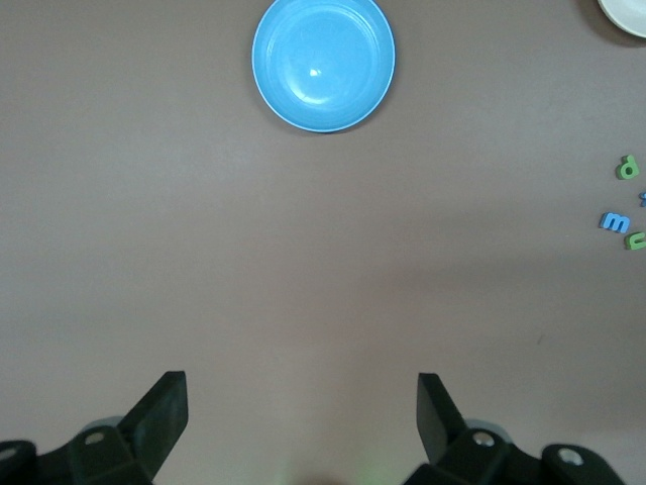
Need depth of the spot at pixel (432, 388) from the camera. (in mm) Number only.
134
What distance separates the spot at pixel (224, 76) from the spot at pixel (432, 388) in mm? Number only.
562
Estimate the camera's range to the spot at pixel (19, 41). (in mm) Number only.
571
